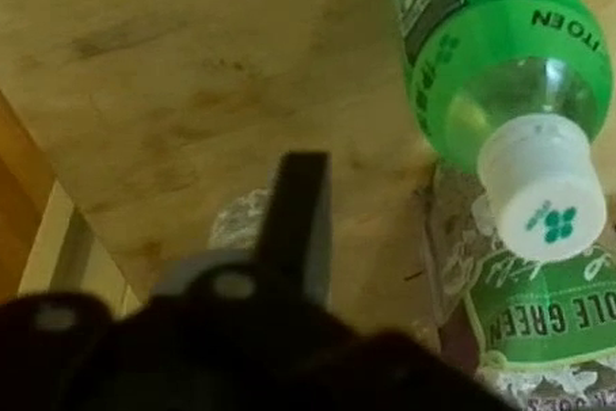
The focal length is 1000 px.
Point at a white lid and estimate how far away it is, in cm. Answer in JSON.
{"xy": [533, 162], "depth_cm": 26.3}
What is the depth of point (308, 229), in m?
0.130
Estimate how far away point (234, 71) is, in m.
0.476
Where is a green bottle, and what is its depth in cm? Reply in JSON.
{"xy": [509, 73], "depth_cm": 28.6}
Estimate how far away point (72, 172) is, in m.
0.497
